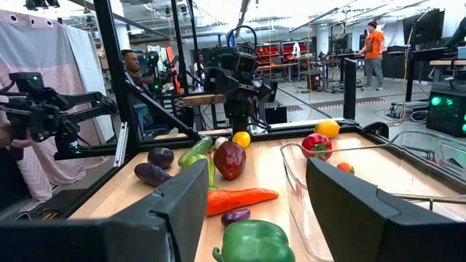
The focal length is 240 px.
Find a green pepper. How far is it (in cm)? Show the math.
Pixel: (255, 237)
Edge pixels: (223, 240), (287, 240)
Size in the image = 287 - 223 = 64 px
Actual size ≈ 7.0 cm
Depth = focal length × actual size / size in the image = 240 × 7.0 / 64 = 26.2 cm
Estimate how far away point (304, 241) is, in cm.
32.3
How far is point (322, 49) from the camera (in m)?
4.854
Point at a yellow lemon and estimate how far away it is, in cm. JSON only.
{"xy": [242, 137], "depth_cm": 72.2}
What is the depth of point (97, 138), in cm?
320.7
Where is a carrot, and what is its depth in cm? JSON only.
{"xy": [226, 200], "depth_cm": 40.4}
